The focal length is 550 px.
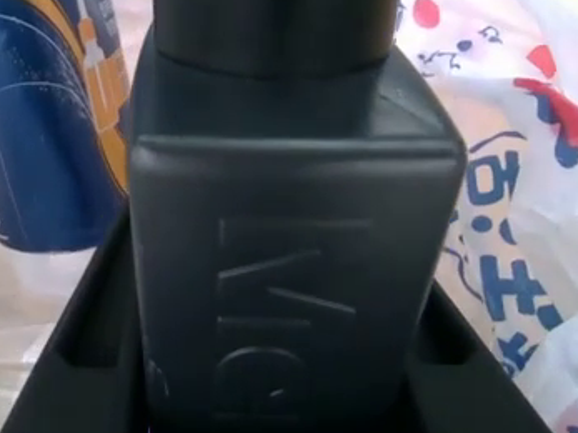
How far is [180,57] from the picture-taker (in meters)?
0.069

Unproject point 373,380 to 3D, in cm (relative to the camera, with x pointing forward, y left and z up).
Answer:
(7.6, -1.1, -2.2)

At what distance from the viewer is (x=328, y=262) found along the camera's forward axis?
0.064 metres

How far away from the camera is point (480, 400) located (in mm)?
80

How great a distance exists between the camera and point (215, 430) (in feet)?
0.259

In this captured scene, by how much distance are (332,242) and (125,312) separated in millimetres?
41

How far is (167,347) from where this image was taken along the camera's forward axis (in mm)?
69

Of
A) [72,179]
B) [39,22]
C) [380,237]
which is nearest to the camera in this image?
[380,237]

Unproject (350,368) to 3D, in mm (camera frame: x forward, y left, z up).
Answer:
(74, -8, -20)

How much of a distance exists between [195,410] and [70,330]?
0.89 inches

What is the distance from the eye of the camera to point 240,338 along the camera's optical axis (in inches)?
2.73

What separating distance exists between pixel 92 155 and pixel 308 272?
0.373 ft

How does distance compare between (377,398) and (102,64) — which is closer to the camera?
(377,398)

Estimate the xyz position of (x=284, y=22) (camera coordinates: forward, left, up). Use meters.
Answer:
(0.064, 0.001, 0.022)

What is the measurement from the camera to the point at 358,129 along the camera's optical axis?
6.0cm

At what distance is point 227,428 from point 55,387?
0.082 feet

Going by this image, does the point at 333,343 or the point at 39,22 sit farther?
the point at 39,22

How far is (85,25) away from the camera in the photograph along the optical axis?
0.144 meters

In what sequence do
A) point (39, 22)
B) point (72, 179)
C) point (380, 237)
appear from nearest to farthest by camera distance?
point (380, 237), point (39, 22), point (72, 179)

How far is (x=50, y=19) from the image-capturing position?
0.135 meters

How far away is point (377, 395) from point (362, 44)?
0.152 ft

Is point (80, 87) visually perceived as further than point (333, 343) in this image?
Yes

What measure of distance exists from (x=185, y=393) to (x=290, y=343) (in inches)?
0.66
